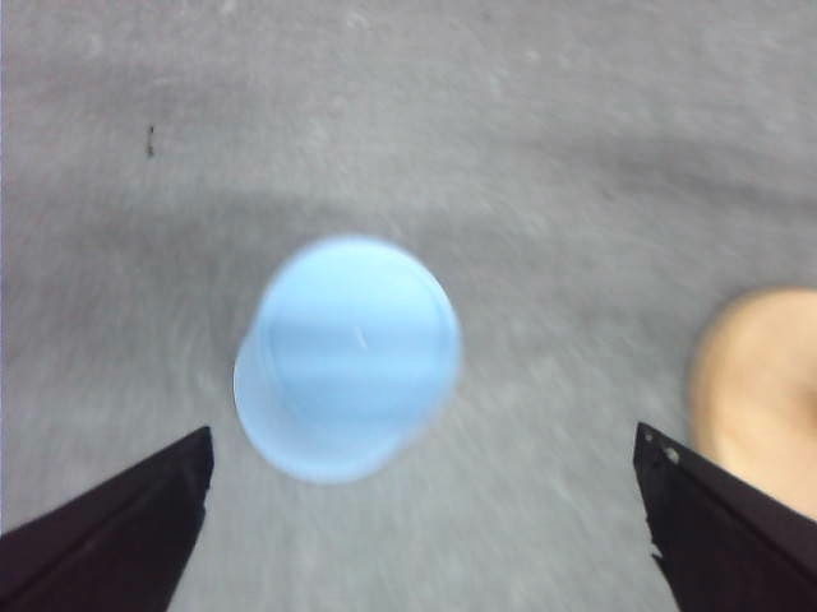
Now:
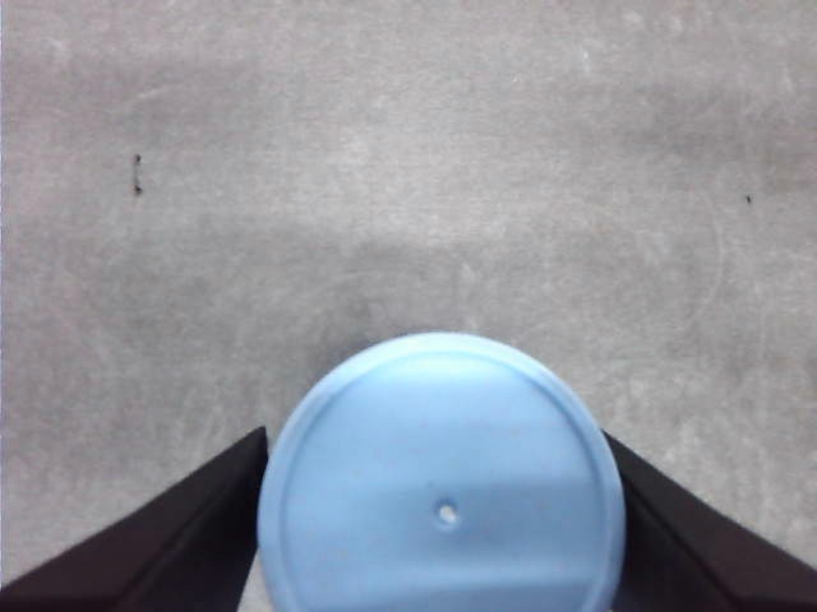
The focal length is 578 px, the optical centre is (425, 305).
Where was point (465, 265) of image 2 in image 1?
[394, 227]
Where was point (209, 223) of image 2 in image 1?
[204, 182]
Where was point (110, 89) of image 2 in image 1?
[132, 75]
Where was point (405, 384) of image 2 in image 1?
[336, 256]
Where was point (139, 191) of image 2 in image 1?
[151, 153]
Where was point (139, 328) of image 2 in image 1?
[148, 254]
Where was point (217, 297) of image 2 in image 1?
[207, 236]
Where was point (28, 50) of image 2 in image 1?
[68, 39]
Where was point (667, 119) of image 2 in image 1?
[552, 132]
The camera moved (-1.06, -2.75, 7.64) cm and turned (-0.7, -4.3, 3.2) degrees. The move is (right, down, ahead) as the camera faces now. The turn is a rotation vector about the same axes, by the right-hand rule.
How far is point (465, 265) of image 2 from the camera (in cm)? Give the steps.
Same point in image 1: (394, 227)
Lens distortion: small
With the camera's turn undone = (394, 227) rotated by (0.7, 4.3, -3.2) degrees = (433, 221)
Disparity in y = 221 - 265 = -44 px
Pixels from centre = 221 - 305 = -84 px
Depth = (focal length * move down - pixels from centre * move ahead) / disparity = (578 * (-2.75) - (-84) * 7.64) / (-44) = (-1589.5 - (-641.76)) / (-44) = -947.74 / (-44) = 21.5 cm
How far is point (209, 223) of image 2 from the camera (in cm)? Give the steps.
Same point in image 1: (204, 182)
Lens distortion: small
With the camera's turn undone = (204, 182) rotated by (0.7, 4.3, -3.2) degrees = (245, 189)
Disparity in x = 245 - 209 = 36 px
Pixels from centre = 245 - 425 = -180 px
Depth = (focal length * move right - pixels from centre * move ahead) / disparity = (578 * (-1.06) - (-180) * 7.64) / 36 = (-612.68 - (-1375.2)) / 36 = 762.52 / 36 = 21.2 cm
